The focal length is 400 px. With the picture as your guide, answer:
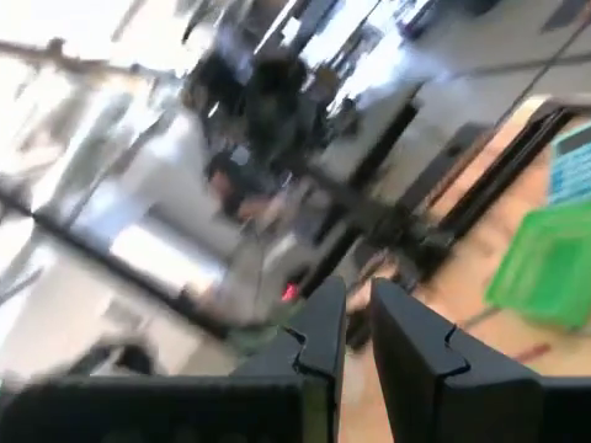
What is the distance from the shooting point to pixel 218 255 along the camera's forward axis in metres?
4.51

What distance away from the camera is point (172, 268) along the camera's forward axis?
4412 mm

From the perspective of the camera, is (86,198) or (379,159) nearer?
(379,159)

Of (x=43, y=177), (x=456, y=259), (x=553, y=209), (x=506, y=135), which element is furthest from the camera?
(x=43, y=177)

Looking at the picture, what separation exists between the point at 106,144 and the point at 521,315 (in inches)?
174.12

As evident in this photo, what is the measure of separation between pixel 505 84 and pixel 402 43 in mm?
2284

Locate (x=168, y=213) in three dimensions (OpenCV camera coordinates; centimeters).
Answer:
(-135.6, -8.5, 439.3)

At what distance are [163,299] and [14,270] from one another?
389.2 cm

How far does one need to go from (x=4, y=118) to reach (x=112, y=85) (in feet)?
3.25

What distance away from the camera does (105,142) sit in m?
4.21

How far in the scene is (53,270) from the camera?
3.91 metres

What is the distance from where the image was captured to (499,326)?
1.730 ft

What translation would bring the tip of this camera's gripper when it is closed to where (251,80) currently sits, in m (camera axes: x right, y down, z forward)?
(-0.066, -0.178, 0.347)

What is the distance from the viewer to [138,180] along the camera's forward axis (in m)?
4.32

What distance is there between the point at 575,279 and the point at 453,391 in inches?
18.38

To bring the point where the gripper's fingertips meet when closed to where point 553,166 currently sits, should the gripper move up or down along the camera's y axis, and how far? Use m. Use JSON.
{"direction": "up", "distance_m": 0.106}

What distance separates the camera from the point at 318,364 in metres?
0.06

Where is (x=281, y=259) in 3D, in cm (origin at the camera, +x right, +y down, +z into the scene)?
(-4.5, 12.9, 137.6)

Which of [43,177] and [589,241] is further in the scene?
[43,177]

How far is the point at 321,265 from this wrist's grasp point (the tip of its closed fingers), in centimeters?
100.9

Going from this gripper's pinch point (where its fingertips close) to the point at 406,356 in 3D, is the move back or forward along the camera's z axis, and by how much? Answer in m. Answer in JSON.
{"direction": "back", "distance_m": 0.032}

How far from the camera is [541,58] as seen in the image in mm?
2715

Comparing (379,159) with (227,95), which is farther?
(379,159)

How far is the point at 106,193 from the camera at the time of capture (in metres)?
4.25

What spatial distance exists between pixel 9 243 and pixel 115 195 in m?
1.00

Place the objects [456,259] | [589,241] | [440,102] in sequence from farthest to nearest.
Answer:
[440,102] > [456,259] > [589,241]

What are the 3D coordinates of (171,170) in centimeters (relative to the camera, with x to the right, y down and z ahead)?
(-131.2, -54.6, 438.0)
